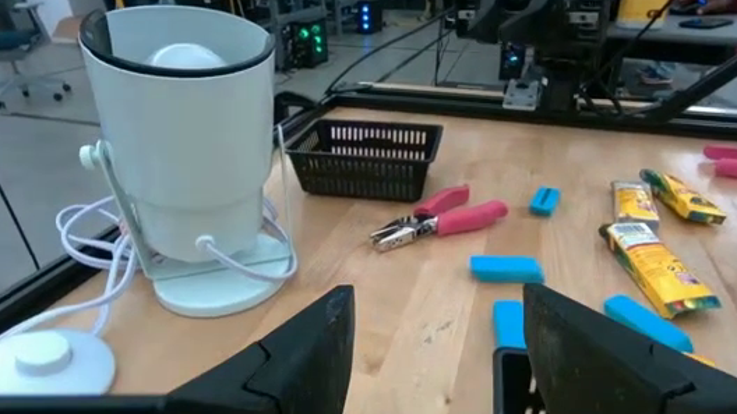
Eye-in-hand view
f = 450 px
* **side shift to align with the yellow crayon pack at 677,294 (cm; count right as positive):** 19.3
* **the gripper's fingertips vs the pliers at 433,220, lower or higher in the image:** lower
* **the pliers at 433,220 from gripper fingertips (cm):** 32.4
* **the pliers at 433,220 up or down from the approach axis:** down
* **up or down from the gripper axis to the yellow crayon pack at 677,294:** down
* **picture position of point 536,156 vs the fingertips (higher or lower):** higher
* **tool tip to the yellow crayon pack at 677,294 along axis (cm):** 19.0
